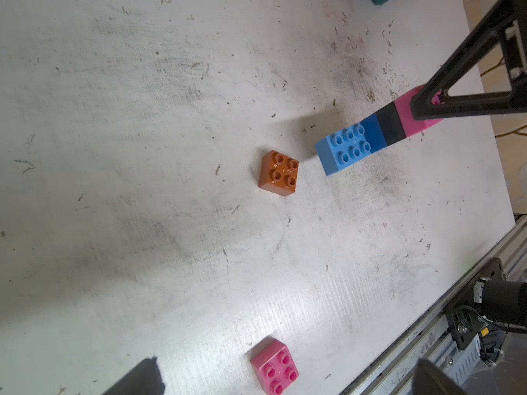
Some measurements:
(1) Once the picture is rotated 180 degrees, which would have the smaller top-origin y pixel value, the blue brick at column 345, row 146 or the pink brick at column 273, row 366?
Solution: the pink brick
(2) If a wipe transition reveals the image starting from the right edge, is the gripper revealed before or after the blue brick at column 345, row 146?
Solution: after
